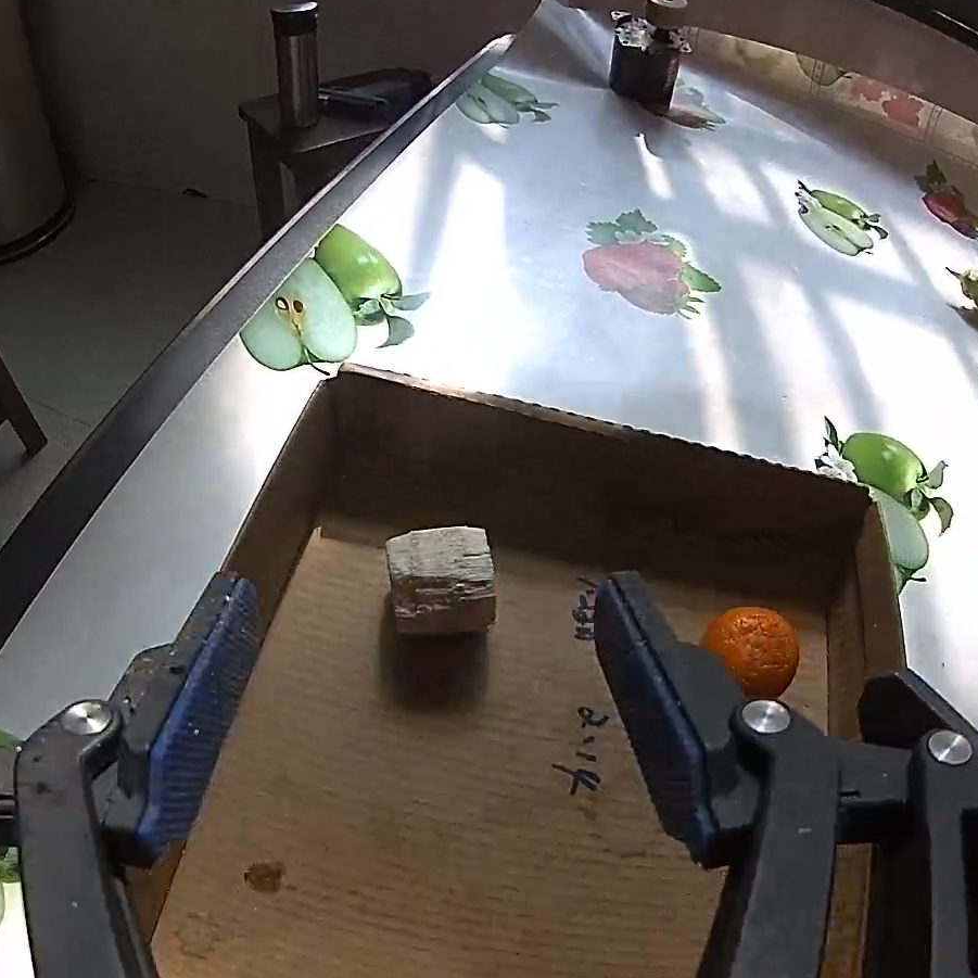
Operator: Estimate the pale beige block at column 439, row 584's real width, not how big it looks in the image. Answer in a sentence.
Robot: I'd say 3 cm.
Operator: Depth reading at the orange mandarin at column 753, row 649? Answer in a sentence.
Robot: Its depth is about 17 cm.
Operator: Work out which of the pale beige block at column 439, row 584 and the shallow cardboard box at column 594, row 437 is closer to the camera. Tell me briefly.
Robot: The pale beige block, by the look of it.
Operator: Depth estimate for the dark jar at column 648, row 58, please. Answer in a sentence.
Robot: The dark jar at column 648, row 58 sits about 46 cm away.
